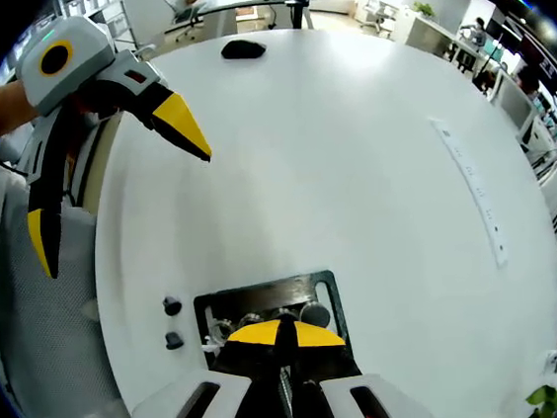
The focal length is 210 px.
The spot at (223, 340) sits 126 millimetres from the camera.
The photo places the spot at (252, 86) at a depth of 309 millimetres.
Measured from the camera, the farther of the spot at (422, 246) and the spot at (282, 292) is the spot at (422, 246).
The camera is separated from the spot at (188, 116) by 106 millimetres.
